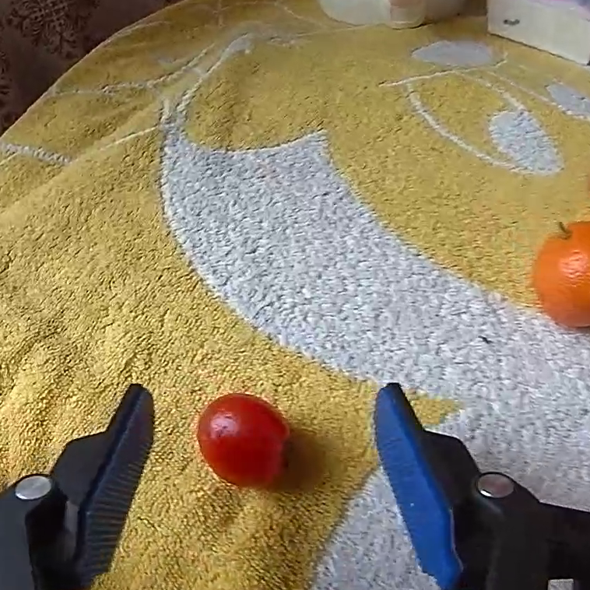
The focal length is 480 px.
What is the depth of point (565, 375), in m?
0.141
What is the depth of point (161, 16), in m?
0.392
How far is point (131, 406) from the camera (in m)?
0.110
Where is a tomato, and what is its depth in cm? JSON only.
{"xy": [243, 438], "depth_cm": 12.9}
